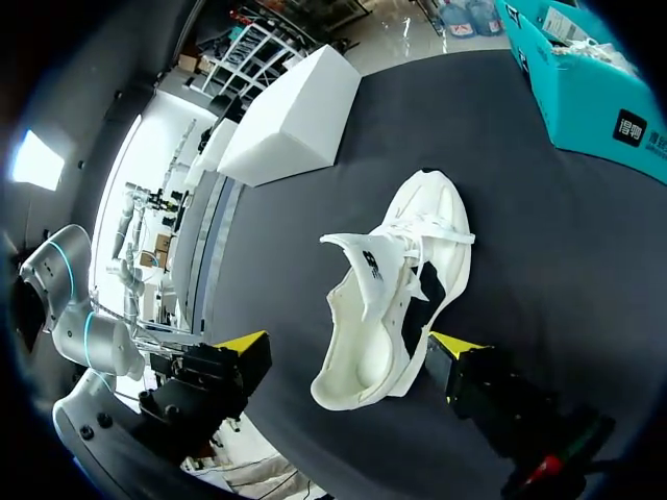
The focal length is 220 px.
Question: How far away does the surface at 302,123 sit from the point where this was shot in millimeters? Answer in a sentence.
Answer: In this image, the depth of the surface at 302,123 is roughly 336 mm.

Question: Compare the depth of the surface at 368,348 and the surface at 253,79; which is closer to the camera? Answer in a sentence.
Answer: Comparing the surface at 368,348 with the surface at 253,79, the nearer to the camera is the surface at 368,348.

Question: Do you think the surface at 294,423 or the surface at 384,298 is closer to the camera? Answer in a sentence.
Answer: Measured from the camera, the closer of the surface at 294,423 and the surface at 384,298 is the surface at 384,298.

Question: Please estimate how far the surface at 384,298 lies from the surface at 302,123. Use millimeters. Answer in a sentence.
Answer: From the surface at 384,298 to the surface at 302,123 it is 344 mm.

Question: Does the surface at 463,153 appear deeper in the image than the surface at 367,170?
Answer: no

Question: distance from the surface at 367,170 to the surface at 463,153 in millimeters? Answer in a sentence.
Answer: The straight-line distance between the surface at 367,170 and the surface at 463,153 is 165 mm.

